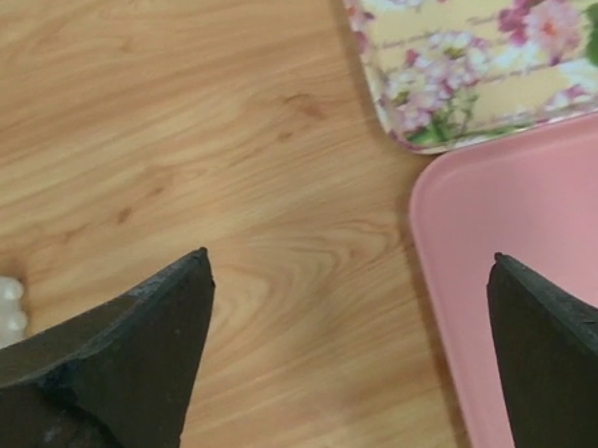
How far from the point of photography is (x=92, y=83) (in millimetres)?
335

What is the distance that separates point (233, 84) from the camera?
320 mm

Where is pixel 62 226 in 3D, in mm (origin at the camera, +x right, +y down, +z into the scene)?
(-127, 1, 322)

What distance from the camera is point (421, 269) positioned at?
11.19 inches

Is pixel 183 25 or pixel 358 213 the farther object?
pixel 183 25

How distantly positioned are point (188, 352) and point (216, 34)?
24.1cm

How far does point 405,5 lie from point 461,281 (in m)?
0.155

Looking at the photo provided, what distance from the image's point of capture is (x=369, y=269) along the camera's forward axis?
11.36 inches

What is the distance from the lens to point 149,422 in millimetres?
107

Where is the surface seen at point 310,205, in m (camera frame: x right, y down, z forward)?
(0.007, -0.010, 0.300)

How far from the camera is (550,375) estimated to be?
0.101m

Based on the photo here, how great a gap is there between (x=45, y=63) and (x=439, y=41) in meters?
0.228

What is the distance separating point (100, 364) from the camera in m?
0.086

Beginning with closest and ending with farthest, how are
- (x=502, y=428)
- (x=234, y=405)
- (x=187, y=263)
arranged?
(x=187, y=263) → (x=502, y=428) → (x=234, y=405)

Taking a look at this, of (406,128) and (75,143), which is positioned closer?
(406,128)

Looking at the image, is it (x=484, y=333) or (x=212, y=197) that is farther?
(x=212, y=197)

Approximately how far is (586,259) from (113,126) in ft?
0.862

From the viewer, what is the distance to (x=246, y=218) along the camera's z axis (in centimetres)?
30.5

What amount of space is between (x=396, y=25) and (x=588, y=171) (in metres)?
0.129

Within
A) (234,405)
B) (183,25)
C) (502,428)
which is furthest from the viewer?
(183,25)

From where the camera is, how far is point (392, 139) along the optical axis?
0.980 feet

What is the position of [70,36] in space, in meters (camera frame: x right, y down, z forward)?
(-0.134, -0.111, 0.344)

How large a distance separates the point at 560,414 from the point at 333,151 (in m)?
0.221
